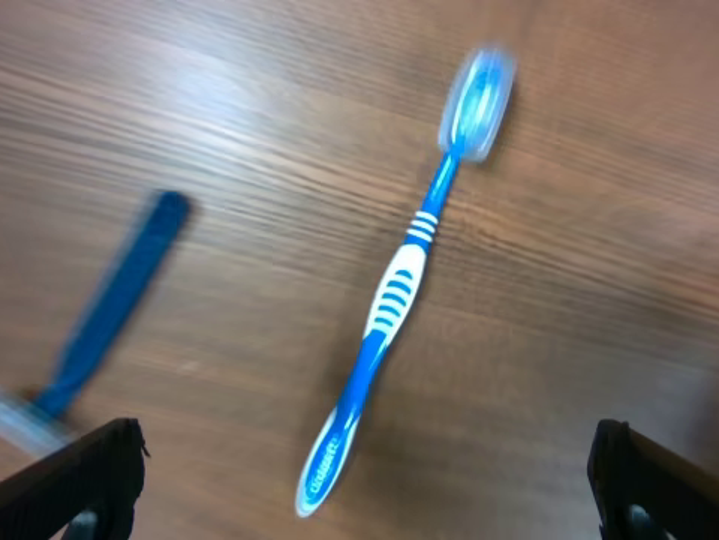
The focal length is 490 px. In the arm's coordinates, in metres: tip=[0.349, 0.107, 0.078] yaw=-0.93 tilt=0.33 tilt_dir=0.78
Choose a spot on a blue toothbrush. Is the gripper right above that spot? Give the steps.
Blue toothbrush: pixel (480, 92)
Where the gripper would land: (378, 335)
Gap right in the picture ≈ 0.032 m
Gap up in the picture ≈ 0.082 m
Picture right, in the arm's axes = (cos(yaw), sin(yaw)) = (cos(-0.93), sin(-0.93)) = (0.598, -0.802)
Picture up, in the arm's axes = (-sin(yaw), cos(yaw)) = (0.802, 0.598)
Move = gap right * picture right + gap up * picture up = 0.032 * (0.598, -0.802) + 0.082 * (0.802, 0.598) = (0.085, 0.023) m
Goal = tip + move = (0.349, 0.107) + (0.085, 0.023) = (0.434, 0.130) m
Distance to move = sqrt(0.085^2 + 0.023^2) = 0.088 m
Lined up (within 0.02 m)? 0.088 >= 0.02, so no
